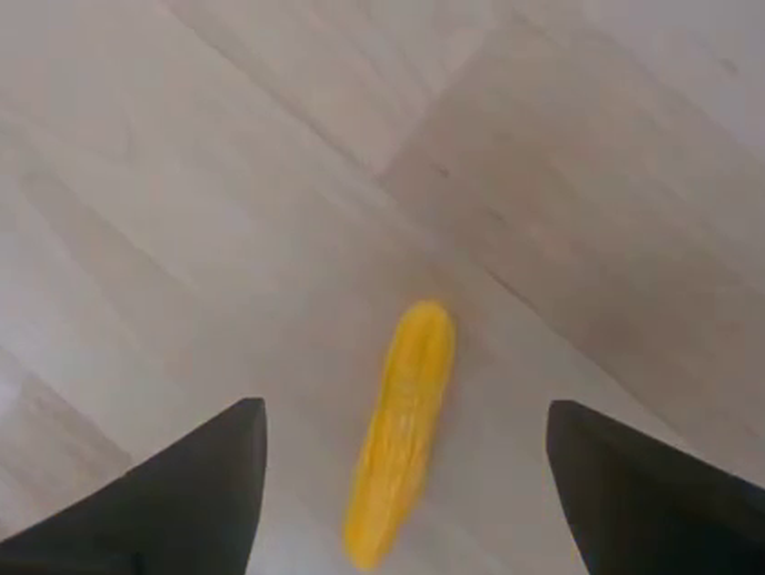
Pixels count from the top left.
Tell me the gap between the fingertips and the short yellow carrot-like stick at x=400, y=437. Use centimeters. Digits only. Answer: 0.9
